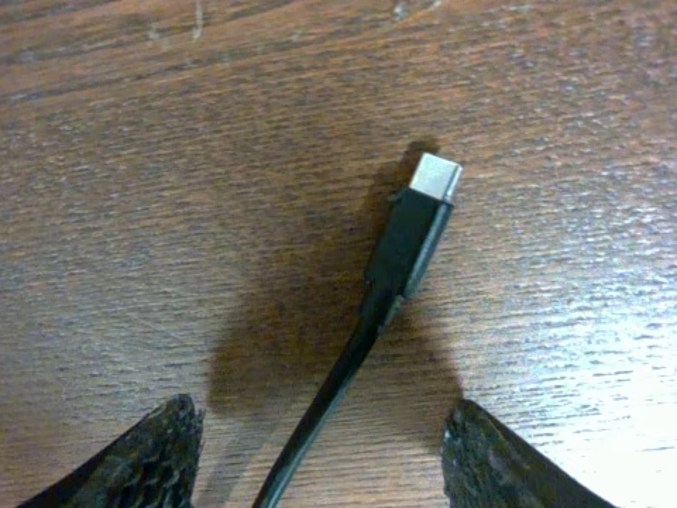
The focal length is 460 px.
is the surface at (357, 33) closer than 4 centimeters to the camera No.
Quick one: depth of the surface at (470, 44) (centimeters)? 8.3 centimeters.
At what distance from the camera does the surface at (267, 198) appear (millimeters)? 92 millimeters.
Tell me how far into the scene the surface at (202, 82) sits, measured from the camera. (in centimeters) 8.8 centimeters.
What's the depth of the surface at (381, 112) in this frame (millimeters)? 87 millimeters.
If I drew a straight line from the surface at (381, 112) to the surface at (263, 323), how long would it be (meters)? 0.050 meters.
